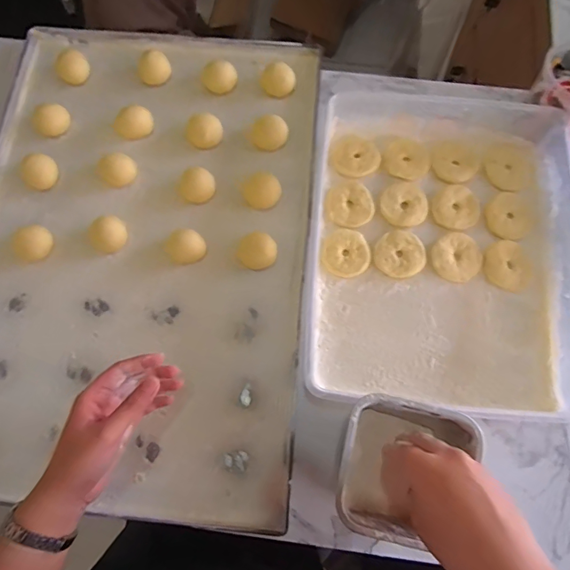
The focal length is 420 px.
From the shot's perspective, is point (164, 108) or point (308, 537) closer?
point (308, 537)

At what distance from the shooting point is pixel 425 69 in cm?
110.2

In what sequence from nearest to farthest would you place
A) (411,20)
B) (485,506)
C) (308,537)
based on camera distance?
(485,506)
(308,537)
(411,20)

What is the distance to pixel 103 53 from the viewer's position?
1.966ft

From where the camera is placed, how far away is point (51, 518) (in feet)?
1.031

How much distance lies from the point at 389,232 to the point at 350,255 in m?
0.055

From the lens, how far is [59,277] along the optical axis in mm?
496

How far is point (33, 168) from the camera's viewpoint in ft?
1.681

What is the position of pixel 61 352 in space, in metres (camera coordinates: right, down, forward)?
(-0.258, 0.078, 0.468)

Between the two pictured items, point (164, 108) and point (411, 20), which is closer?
point (164, 108)

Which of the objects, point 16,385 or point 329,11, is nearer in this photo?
point 16,385

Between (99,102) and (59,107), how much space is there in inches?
2.46

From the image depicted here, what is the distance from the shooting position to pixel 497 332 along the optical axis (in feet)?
1.616

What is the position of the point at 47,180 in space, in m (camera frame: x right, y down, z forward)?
(-0.298, -0.128, 0.525)

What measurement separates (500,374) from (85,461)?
1.419 feet

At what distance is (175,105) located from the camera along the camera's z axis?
59.1 centimetres

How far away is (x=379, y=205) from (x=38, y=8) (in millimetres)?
1357

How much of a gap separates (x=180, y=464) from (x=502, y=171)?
1.719 ft

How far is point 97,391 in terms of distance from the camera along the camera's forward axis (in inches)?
14.05

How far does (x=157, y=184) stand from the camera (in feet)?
1.785

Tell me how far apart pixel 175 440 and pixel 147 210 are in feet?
0.922

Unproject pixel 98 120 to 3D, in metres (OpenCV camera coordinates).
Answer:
(-0.258, -0.225, 0.591)

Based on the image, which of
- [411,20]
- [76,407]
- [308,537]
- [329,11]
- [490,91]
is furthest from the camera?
[329,11]
